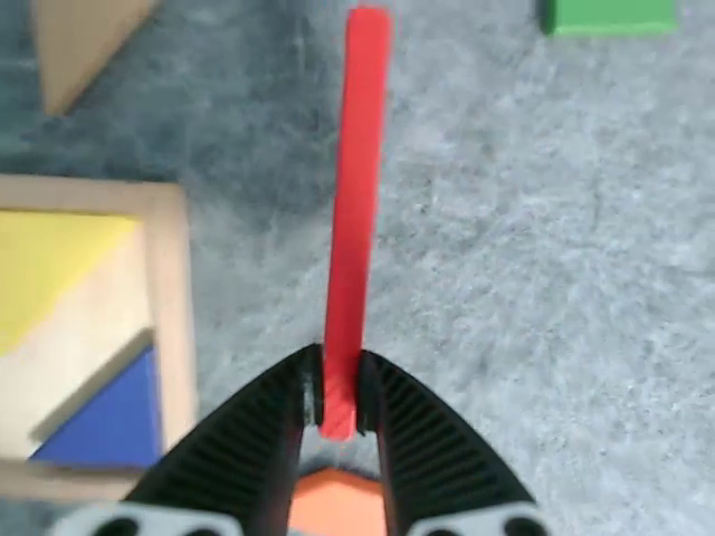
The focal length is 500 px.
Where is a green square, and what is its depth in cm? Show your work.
Location: (608, 17)
Endpoints: (536, 18), (676, 18)
Size in pixels = 676 - 536 = 140 px
Real size: about 4.0 cm
Distance from the camera = focal length * real size / size in pixels = 500 * 4.0 / 140 = 14.3 cm
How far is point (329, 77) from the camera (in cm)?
15.9
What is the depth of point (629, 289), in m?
0.179
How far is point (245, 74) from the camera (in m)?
0.158
